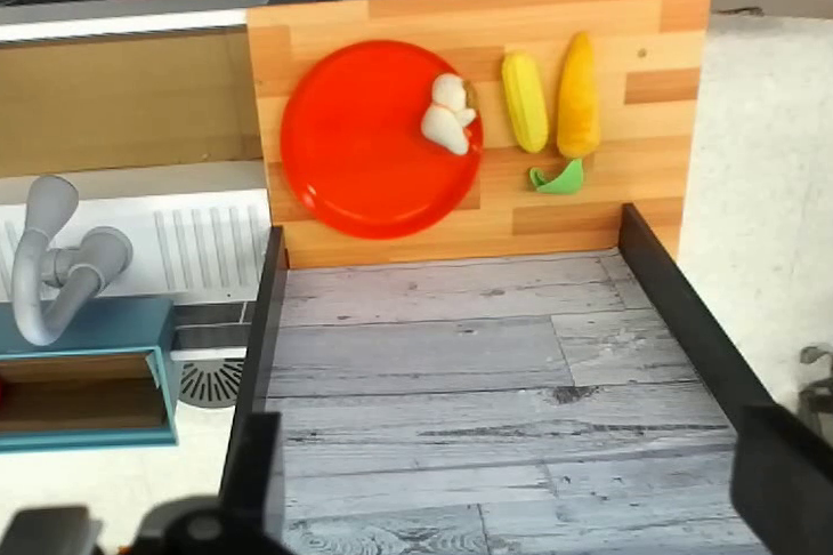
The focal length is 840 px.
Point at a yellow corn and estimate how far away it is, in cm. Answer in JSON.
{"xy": [576, 85], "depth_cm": 70.7}
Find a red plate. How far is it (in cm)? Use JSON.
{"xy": [378, 182], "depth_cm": 76.0}
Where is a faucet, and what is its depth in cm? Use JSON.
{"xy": [79, 270], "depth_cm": 72.2}
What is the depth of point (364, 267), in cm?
80.3
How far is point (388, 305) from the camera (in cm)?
73.2
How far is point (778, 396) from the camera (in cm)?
150.5
